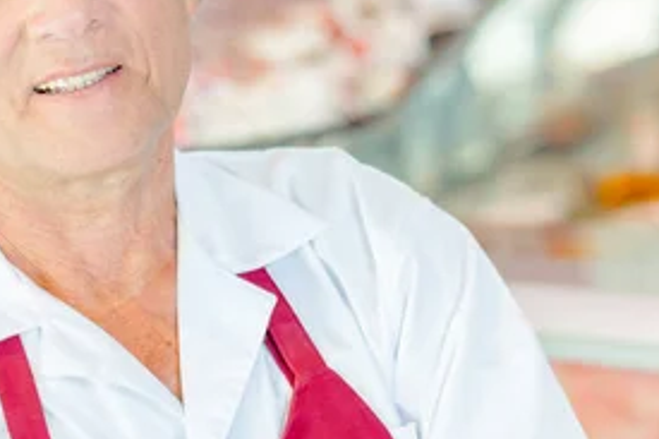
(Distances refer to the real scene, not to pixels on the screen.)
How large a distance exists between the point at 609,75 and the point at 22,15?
7.15ft

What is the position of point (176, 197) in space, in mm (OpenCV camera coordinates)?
(-135, -19, 1460)

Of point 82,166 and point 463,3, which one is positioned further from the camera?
point 463,3

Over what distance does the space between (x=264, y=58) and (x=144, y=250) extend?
1899 mm

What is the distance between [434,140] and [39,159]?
1805 mm

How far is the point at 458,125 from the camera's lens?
3.07 m

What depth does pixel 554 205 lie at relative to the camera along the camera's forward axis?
119 inches

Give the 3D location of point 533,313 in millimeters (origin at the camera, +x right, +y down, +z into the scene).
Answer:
(253, 116, 2058)

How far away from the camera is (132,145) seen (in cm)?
127

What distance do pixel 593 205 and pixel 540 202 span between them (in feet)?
0.34

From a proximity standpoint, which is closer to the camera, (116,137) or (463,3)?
(116,137)

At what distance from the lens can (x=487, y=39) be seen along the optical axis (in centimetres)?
314

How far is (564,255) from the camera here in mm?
2267

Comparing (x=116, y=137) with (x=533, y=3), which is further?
(x=533, y=3)

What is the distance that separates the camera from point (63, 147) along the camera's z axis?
1.25 m

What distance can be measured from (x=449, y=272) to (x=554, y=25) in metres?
1.96

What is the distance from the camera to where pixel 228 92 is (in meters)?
3.16

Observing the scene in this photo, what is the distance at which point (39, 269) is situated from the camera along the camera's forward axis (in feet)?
4.54

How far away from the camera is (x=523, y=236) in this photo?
2.40 m

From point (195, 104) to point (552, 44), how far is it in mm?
713

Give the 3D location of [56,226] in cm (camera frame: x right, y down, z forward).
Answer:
(-22, 1, 136)
